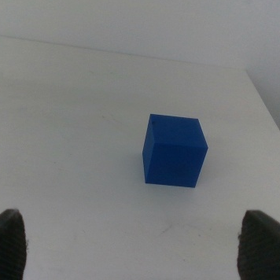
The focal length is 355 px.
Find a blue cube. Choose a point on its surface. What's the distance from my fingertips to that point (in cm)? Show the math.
Where the fingertips would meet: at (135, 232), depth ≈ 11.9 cm
Blue cube: at (174, 149), depth ≈ 33.1 cm
Ahead = object depth − fingertip depth = 33.1 − 11.9 = 21.2 cm
Right of the fingertips ≈ 4.8 cm
Down from the fingertips ≈ -2.0 cm
Distance = √(ahead² + right² + down²) = √(21.2² + 4.8² + (-2.0)²) = 21.8 cm
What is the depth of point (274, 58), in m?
0.62
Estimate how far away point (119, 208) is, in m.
0.33
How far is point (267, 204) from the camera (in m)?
0.36
